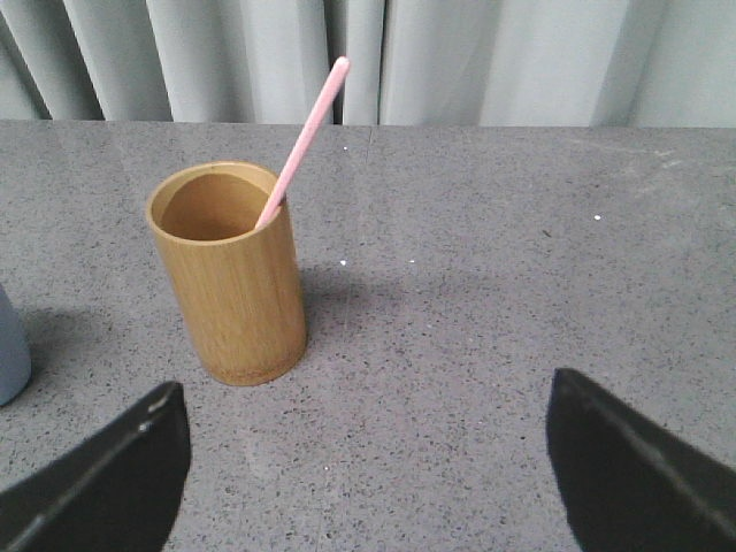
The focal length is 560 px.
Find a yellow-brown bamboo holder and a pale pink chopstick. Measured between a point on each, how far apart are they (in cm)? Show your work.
Yellow-brown bamboo holder: pixel (231, 277), depth ≈ 31.2 cm
Pale pink chopstick: pixel (305, 143), depth ≈ 29.3 cm
Gap across the image ≈ 8.2 cm
Depth gap = 31.2 - 29.3 = 1.9 cm
Straight-line distance = √(gap across the image² + depth gap²) = √(8.2² + 1.9²) = 8.4 cm
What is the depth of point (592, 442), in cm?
9.6
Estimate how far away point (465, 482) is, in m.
0.33
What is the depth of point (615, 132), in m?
0.62
